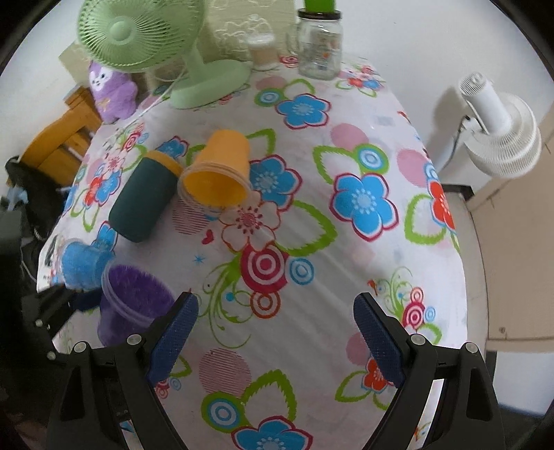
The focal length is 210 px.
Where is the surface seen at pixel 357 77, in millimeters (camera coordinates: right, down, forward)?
(160, -313, 307)

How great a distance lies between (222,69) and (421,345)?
1.621 ft

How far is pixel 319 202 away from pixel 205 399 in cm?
25.5

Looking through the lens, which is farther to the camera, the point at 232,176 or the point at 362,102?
the point at 362,102

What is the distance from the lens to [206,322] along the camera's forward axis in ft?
0.661

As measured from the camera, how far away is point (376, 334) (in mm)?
85

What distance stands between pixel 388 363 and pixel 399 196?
0.207 m

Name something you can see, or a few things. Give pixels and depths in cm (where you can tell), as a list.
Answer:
- blue cup (82, 262)
- orange cup (217, 172)
- dark teal cup (143, 200): 21.0 cm
- green fan (155, 45)
- glass jar (320, 41)
- purple plush toy (110, 90)

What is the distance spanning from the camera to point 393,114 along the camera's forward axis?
0.868ft

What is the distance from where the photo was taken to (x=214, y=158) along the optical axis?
0.597 feet

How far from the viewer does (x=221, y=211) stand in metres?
0.240

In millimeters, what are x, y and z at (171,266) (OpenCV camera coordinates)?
(-122, 34, 226)

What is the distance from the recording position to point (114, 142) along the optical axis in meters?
0.336

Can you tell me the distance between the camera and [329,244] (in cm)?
21.2

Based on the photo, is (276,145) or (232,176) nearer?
(232,176)

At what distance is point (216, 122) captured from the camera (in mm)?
296

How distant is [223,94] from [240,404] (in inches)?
18.20

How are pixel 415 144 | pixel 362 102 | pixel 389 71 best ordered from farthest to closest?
1. pixel 389 71
2. pixel 362 102
3. pixel 415 144
